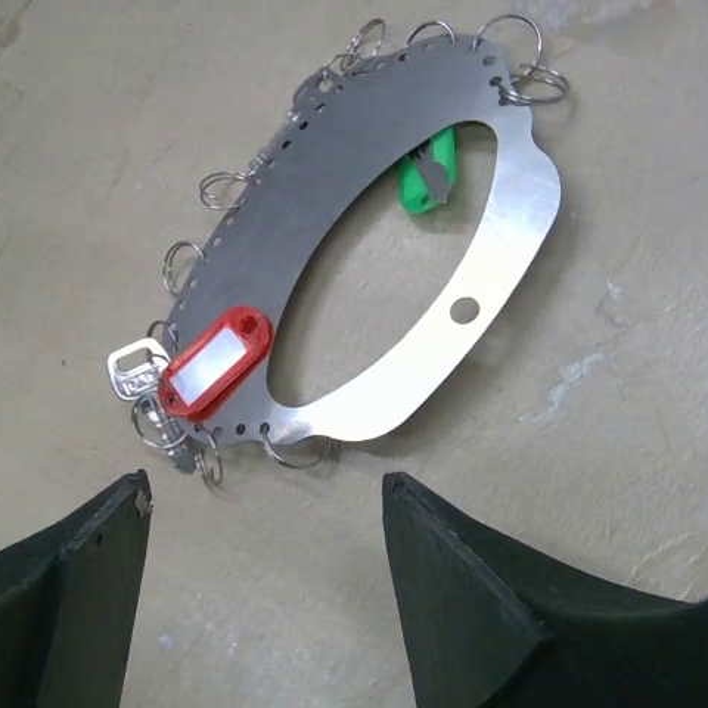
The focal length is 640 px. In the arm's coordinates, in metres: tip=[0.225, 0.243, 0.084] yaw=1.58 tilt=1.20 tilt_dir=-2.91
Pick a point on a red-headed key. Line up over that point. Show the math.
Red-headed key: at (224, 353)
Going straight down, the gripper lands at: (374, 506)
Error right in the image: about -0.046 m
Error up in the image: about 0.054 m
Image right, in the arm's axes = (cos(yaw), sin(yaw)) = (cos(1.58), sin(1.58)) = (-0.009, 1.000)
Image up, in the arm's axes = (-sin(yaw), cos(yaw)) = (-1.000, -0.009)
Move = error right * image right + error up * image up = -0.046 * (-0.009, 1.000) + 0.054 * (-1.000, -0.009) = (-0.054, -0.046) m
New position = tip + move = (0.225, 0.243) + (-0.054, -0.046) = (0.171, 0.197) m
Distance to move = sqrt((-0.054)^2 + (-0.046)^2) = 0.071 m
Lined up to begin with (within 0.02 m)? 0.071 >= 0.02, so no
